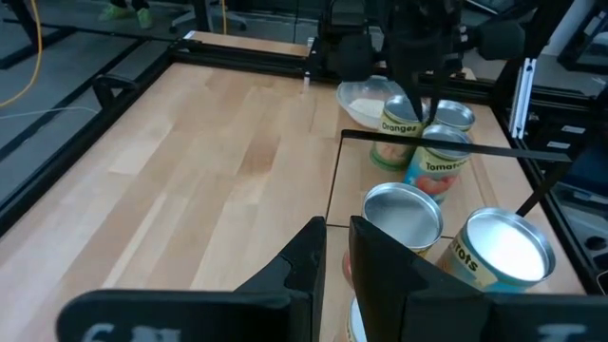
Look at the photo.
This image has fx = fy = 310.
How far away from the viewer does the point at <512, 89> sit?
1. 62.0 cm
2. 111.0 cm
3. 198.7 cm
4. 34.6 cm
1
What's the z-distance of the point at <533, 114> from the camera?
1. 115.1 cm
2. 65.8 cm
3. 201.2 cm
2
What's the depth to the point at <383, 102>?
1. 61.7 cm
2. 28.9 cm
1
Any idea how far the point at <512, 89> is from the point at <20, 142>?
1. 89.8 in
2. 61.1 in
1
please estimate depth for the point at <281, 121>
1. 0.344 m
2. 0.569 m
2
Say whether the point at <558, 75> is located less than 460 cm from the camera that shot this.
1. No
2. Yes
2
